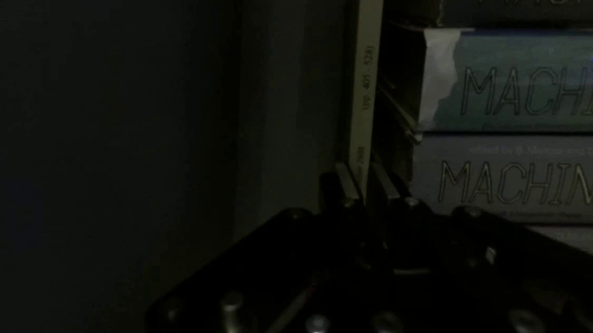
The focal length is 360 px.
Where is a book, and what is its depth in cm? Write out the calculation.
Location: (477, 80)
Endpoints: (505, 132), (508, 29)
Apparent span = sqrt((508 - 505)^2 + (132 - 29)^2) = 103 px
Real span: about 4.1 cm
Distance from the camera = focal length * real span / apparent span = 360 * 4.1 / 103 = 14.3 cm
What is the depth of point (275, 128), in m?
0.324
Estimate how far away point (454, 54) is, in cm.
14.2
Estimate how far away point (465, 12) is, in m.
0.141
